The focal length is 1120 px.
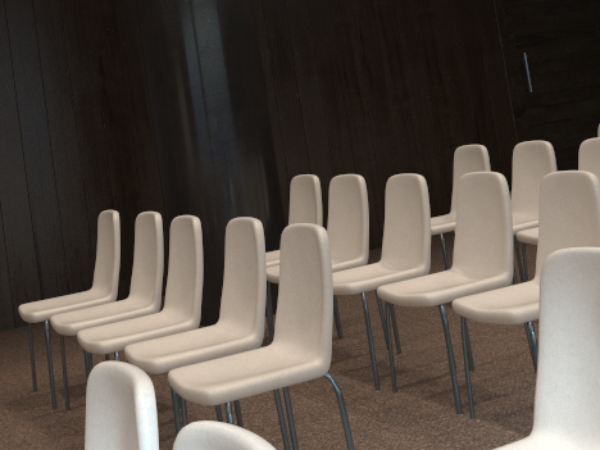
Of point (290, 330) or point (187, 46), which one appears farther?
point (187, 46)

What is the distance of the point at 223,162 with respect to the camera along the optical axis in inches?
288

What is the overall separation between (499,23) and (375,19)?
1.33 meters

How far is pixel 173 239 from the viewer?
525 cm

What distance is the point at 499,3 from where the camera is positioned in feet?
33.9

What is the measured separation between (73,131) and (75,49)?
2.08ft

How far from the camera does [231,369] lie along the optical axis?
402cm

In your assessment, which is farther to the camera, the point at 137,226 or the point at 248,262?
the point at 137,226

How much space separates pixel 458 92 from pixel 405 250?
4.76 m

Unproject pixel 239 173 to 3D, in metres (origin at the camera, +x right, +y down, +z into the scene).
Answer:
(-0.39, -0.33, 7.34)

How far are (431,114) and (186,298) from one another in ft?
17.5

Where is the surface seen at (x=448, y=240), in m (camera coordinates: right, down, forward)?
(1.24, 0.12, 9.67)

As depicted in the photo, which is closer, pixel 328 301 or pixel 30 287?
pixel 328 301

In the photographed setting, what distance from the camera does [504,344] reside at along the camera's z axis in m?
5.78

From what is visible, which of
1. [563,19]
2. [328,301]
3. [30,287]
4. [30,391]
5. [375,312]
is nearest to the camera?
[328,301]

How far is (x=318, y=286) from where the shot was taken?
401 cm

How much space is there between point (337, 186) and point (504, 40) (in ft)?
15.2

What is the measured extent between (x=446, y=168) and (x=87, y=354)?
542 cm

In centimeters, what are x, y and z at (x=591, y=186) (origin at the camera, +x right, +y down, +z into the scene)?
(112, -15, 437)

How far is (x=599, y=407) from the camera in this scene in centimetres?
266

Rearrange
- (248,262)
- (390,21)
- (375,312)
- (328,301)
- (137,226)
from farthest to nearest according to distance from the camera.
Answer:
(390,21)
(375,312)
(137,226)
(248,262)
(328,301)

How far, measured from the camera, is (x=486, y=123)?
33.8 ft

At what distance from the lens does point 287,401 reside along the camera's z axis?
169 inches
